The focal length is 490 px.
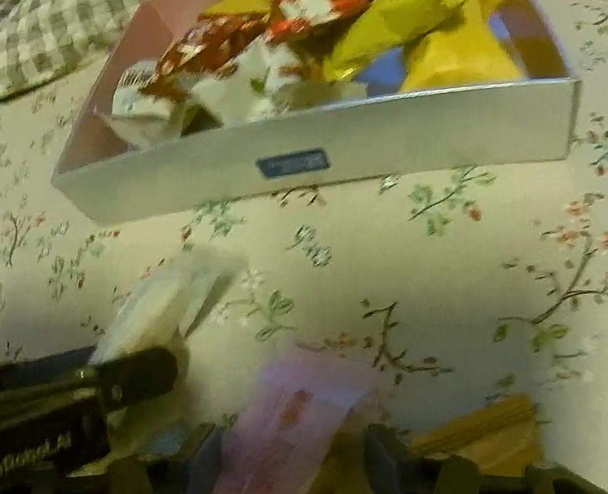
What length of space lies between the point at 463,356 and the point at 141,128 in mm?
195

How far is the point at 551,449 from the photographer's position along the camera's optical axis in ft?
0.452

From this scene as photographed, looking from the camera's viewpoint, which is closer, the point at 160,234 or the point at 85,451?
the point at 85,451

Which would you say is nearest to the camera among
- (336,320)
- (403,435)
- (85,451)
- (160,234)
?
(85,451)

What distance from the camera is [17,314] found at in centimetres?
25.0

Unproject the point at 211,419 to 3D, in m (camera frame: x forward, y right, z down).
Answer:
(0.183, -0.037, 0.068)

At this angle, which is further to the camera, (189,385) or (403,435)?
(189,385)

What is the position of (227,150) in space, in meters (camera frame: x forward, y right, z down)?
(0.210, -0.033, -0.043)

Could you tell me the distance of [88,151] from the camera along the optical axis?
0.256 m

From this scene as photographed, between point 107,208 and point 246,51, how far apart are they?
0.363ft

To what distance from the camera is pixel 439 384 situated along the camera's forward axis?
16.2 centimetres

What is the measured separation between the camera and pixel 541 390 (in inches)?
5.90

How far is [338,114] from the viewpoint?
191 mm

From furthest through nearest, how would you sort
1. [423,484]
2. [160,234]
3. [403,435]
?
[160,234] → [403,435] → [423,484]

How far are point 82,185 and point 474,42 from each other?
201mm

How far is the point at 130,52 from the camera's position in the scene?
0.312 meters

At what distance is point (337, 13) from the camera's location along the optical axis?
0.686 feet

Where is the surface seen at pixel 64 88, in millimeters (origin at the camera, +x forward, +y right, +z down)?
(380, -207, -147)

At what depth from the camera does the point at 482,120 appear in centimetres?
18.7

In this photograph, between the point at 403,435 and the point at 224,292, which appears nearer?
the point at 403,435

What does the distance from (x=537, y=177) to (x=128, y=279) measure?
0.662 ft

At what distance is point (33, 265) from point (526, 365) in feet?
0.886

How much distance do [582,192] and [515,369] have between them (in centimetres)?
8.8
